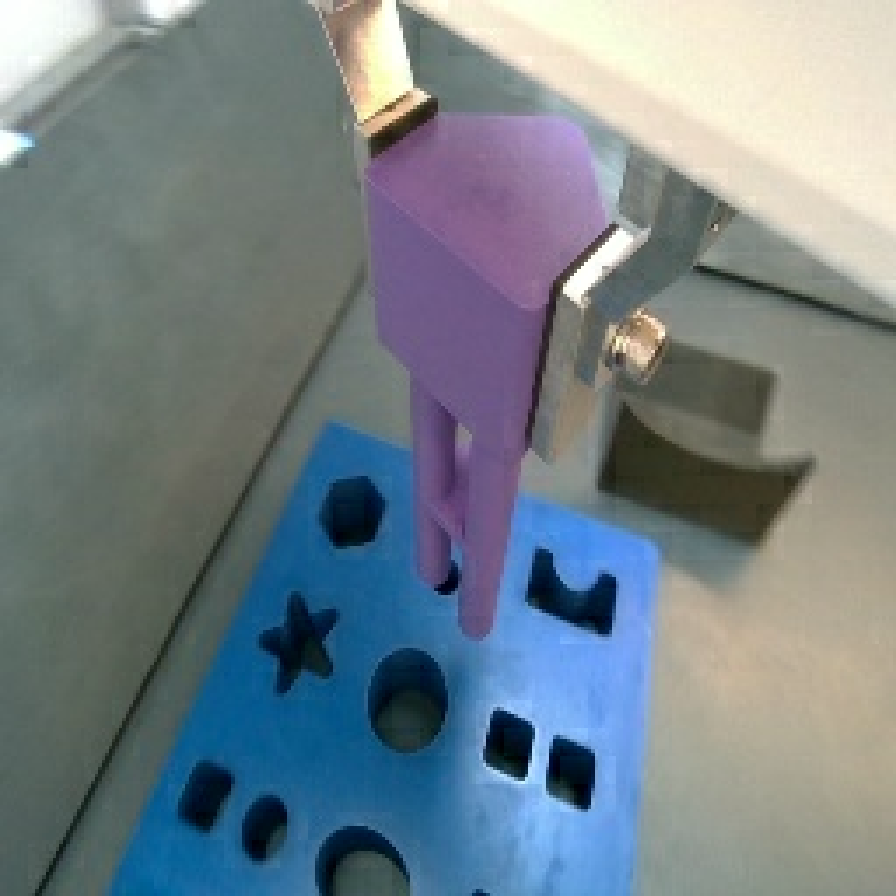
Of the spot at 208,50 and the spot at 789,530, the spot at 789,530 is lower.
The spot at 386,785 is 2 inches above the table.
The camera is 13 inches above the table.
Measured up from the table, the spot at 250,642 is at 2 inches.
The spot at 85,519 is 3 inches above the table.
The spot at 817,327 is 0 inches above the table.
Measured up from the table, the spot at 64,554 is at 3 inches.
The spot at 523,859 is 2 inches above the table.
